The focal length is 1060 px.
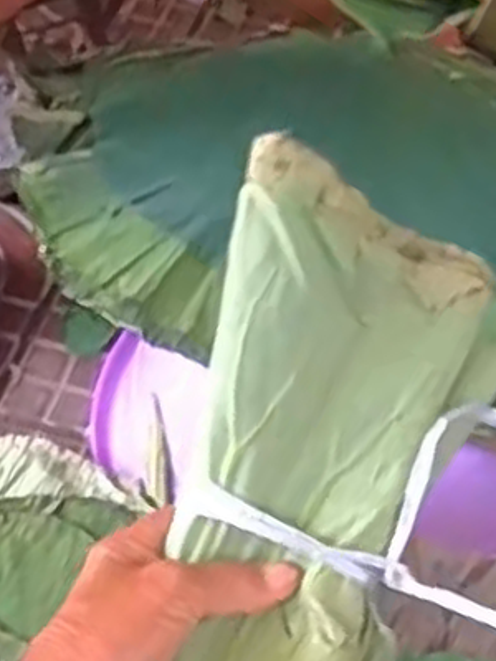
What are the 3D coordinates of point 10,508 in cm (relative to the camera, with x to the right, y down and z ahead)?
(-20.9, 15.7, 92.0)

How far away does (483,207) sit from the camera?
0.87m

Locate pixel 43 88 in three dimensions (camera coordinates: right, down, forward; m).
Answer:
(-0.183, -0.215, 0.974)

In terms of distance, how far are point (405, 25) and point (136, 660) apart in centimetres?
37.1

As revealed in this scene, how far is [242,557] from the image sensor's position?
1.491 feet

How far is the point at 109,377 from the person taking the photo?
3.549 ft

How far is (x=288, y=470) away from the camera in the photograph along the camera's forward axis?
0.46 meters

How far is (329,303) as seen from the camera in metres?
0.47

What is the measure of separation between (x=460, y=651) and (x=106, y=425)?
0.53m

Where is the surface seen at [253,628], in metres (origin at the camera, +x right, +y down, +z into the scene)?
(0.002, 0.127, 0.441)

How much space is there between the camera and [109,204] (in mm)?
860

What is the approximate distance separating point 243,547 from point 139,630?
0.07 meters

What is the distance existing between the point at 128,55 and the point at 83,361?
31.9 cm

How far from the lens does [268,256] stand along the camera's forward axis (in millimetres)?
469

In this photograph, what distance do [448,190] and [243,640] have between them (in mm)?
530

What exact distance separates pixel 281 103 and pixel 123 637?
59.3 cm

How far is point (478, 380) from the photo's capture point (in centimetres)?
49.1

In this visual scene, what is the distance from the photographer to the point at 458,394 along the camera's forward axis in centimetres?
48.5
